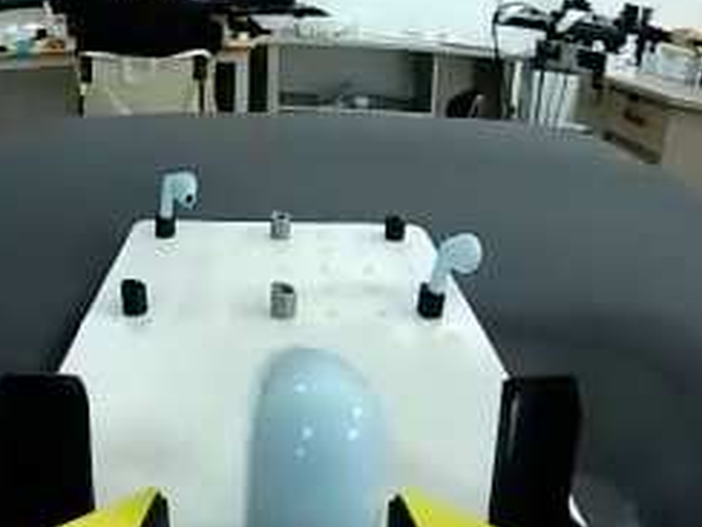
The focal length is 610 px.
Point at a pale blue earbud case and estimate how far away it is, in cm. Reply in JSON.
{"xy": [306, 482], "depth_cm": 9.0}
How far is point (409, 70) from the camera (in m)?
2.654
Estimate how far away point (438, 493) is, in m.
0.154
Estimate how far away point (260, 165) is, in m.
0.476
